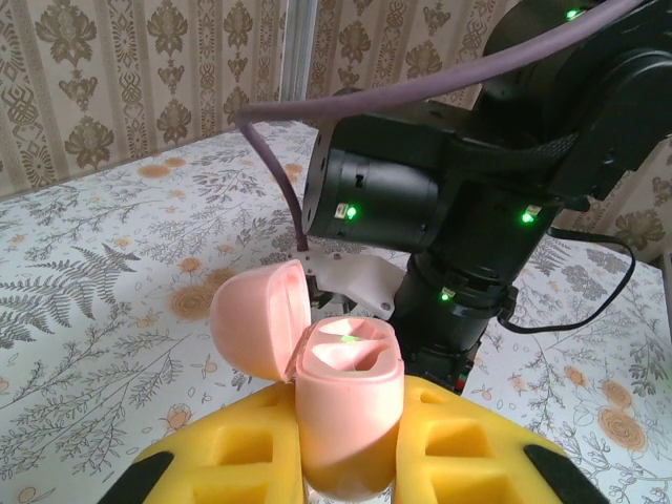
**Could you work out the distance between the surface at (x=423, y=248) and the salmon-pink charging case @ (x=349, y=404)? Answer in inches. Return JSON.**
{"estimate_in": 6}

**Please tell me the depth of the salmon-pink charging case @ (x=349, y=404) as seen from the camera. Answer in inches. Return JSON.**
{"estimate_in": 3}

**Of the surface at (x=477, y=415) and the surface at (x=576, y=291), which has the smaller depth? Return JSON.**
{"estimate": "surface at (x=477, y=415)"}

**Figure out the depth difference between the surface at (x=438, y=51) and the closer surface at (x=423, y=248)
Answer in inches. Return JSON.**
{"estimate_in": 19}

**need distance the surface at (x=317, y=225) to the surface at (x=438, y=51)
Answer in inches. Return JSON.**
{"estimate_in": 25}

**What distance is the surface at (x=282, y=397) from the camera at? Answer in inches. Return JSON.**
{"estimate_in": 3}

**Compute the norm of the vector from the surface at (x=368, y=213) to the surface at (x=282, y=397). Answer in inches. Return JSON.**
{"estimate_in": 5}

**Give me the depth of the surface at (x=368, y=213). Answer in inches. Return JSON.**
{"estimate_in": 7}

